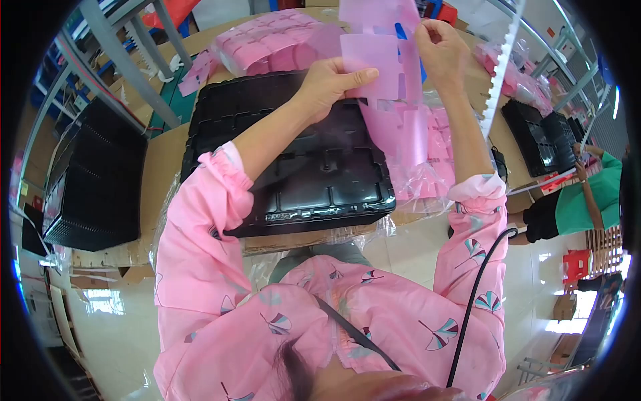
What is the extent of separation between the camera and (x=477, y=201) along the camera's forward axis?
0.21m

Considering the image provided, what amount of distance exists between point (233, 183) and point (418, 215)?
41.1 centimetres

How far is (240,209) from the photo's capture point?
0.24 metres

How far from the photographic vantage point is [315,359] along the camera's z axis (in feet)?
0.52

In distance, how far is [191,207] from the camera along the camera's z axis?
0.639 feet

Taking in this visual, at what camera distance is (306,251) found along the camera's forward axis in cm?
62.2

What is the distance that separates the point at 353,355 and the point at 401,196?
28.3 centimetres

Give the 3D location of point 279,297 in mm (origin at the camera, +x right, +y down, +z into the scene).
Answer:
(-60, 129, 252)

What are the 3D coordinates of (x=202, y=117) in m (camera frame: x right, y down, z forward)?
(-0.254, -0.178, 0.347)

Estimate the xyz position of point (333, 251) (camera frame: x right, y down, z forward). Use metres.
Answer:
(0.031, 0.147, 0.604)

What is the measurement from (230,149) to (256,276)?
1052 mm

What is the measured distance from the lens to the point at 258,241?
1.358 ft

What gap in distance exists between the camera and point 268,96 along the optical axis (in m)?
0.39

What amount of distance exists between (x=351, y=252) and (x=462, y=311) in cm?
45.0

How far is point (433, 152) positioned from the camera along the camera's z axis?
449 mm

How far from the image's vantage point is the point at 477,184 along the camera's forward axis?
0.20 m

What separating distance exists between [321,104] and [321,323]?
0.871 feet
